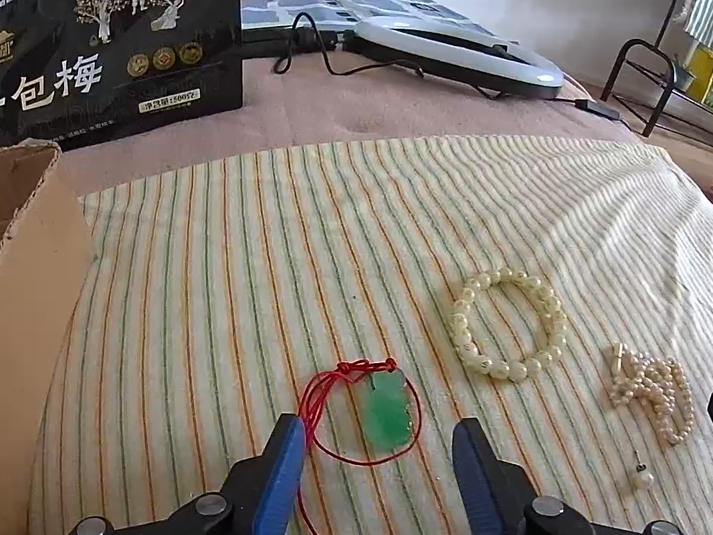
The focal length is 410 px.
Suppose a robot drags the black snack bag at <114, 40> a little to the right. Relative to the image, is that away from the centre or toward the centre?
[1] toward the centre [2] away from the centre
[1]
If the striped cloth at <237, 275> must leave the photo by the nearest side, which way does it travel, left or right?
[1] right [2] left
[2]
